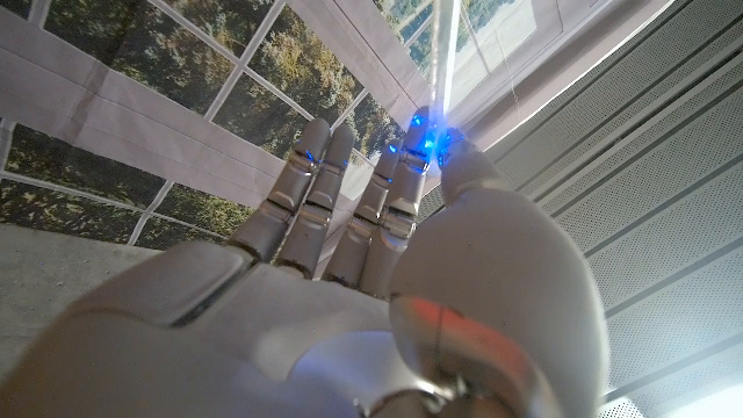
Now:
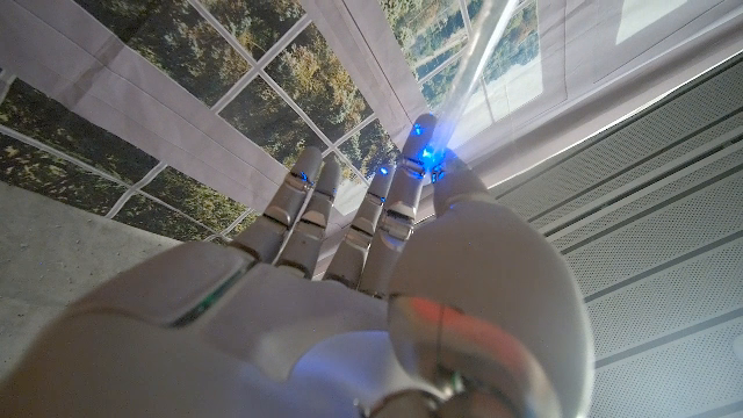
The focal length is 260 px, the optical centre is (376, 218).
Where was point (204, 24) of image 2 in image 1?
[181, 30]
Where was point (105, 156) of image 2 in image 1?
[114, 184]
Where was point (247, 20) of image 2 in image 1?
[222, 16]
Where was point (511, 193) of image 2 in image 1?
[518, 147]
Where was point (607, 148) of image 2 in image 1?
[613, 78]
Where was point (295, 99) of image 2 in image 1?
[284, 90]
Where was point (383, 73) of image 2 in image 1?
[367, 44]
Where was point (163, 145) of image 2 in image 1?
[166, 163]
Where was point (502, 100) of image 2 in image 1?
[494, 47]
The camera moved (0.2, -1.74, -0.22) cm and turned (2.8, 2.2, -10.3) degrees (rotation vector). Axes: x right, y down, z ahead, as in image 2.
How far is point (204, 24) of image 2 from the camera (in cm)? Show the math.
In image 1: (181, 30)
Lens distortion: small, but non-square pixels can throw off triangulation
Estimated depth ≈ 37.5 cm
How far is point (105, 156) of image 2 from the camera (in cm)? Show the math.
In image 1: (114, 184)
Lens distortion: small
Without the rotation = (114, 184) rotated by (-2.8, -2.2, 10.3) degrees = (106, 147)
Parallax in y = 147 − 156 = -9 px, too small to triangulate
Estimated depth ≈ 48.1 cm
